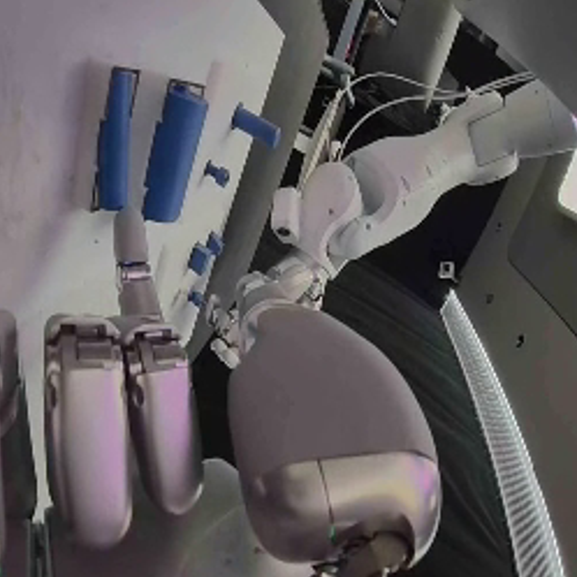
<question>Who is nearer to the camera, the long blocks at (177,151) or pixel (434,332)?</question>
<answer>the long blocks at (177,151)</answer>
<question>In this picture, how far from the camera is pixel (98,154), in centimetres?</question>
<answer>roughly 11.4cm</answer>
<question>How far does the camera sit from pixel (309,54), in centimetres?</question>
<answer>roughly 48.6cm</answer>
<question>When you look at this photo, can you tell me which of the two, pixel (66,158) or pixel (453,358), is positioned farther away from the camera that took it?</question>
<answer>pixel (453,358)</answer>
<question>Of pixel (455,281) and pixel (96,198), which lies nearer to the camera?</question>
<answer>pixel (96,198)</answer>
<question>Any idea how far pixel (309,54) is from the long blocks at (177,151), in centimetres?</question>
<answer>roughly 44.0cm</answer>
